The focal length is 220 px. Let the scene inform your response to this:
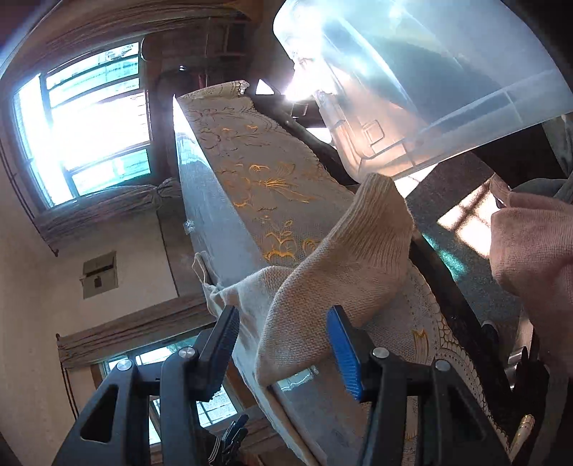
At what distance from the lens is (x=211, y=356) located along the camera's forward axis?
0.08 m

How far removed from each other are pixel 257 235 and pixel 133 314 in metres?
2.22

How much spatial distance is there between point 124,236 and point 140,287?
0.83 m

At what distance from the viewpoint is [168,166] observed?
224.5cm

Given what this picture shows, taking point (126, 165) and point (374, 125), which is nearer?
point (374, 125)

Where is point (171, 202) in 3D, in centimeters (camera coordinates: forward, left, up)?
(250.4, 142.3, 62.2)

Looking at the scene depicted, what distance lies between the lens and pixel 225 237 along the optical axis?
26.6cm

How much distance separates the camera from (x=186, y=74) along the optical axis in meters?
1.39

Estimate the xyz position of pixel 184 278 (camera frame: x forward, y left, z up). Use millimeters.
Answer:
(2290, 1097, -306)

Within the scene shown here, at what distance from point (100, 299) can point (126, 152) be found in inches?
68.93

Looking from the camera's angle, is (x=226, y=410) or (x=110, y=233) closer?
(x=226, y=410)

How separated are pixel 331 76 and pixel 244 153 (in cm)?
16.0

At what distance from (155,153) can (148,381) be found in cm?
274.2

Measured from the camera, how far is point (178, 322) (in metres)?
1.89

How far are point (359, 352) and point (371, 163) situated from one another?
0.22m

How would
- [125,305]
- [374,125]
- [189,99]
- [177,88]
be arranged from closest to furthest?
[374,125]
[189,99]
[177,88]
[125,305]

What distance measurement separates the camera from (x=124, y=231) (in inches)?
96.36

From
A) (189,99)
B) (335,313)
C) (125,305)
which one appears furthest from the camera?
(125,305)

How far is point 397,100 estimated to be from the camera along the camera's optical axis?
16.1 centimetres

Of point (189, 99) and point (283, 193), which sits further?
point (189, 99)

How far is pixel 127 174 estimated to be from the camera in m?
2.11

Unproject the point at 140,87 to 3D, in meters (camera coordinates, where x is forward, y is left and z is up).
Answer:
(1.394, 1.425, 1.643)

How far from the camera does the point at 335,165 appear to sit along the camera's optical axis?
0.982 ft
